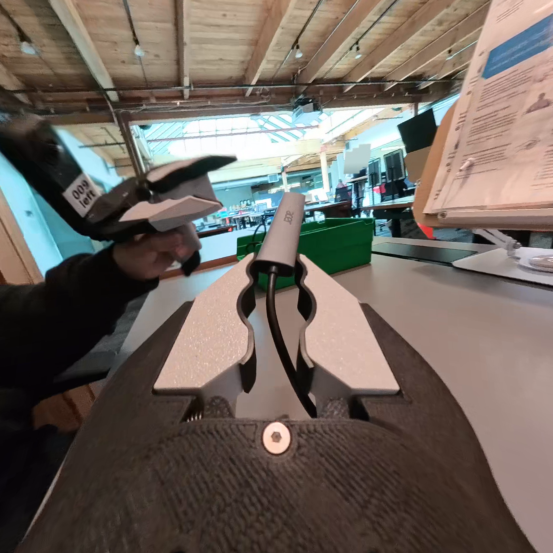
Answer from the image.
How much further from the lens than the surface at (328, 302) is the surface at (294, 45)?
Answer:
393.4 cm
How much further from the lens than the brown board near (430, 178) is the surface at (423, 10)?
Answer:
327.7 cm
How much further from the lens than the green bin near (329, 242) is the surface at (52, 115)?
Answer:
342.8 cm
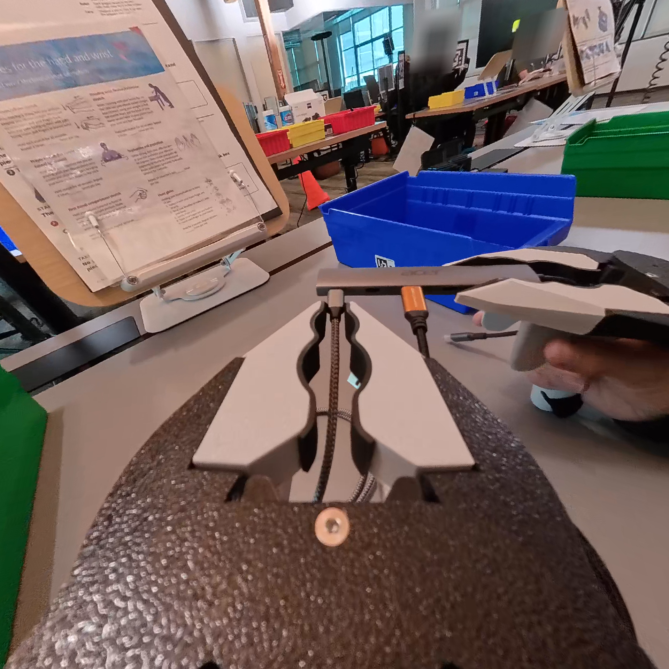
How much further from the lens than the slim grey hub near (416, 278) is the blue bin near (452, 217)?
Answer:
34.4 cm
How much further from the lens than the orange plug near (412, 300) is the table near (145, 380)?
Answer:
22.0 cm
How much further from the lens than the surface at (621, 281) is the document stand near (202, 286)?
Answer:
35.8 cm
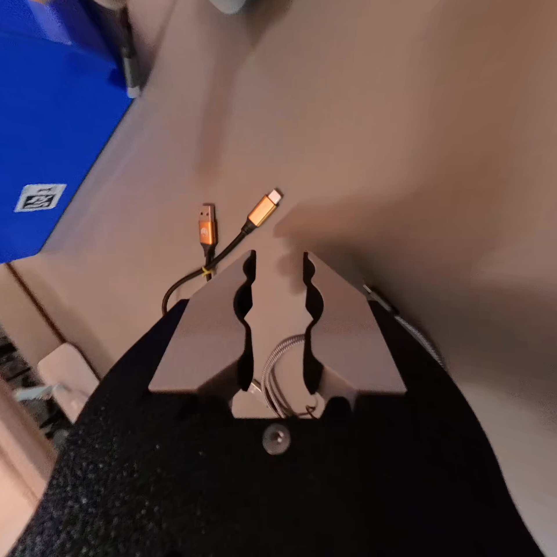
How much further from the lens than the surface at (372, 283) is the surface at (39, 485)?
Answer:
7.3 cm
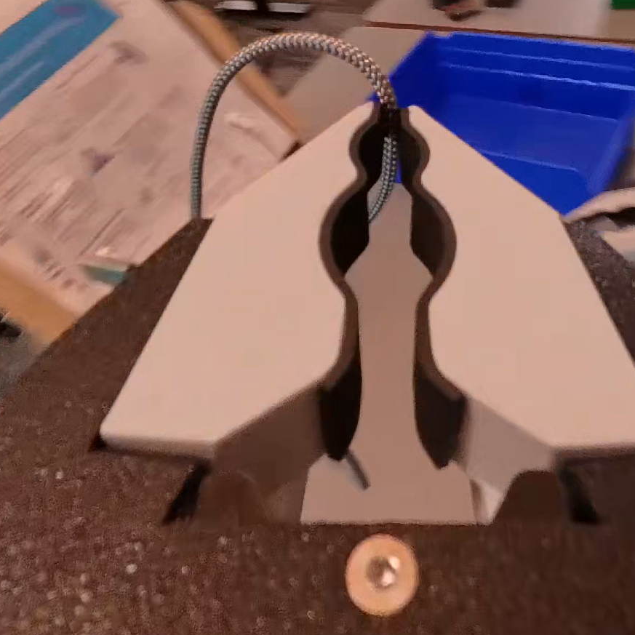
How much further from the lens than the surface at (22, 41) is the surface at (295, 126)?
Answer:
16.0 cm
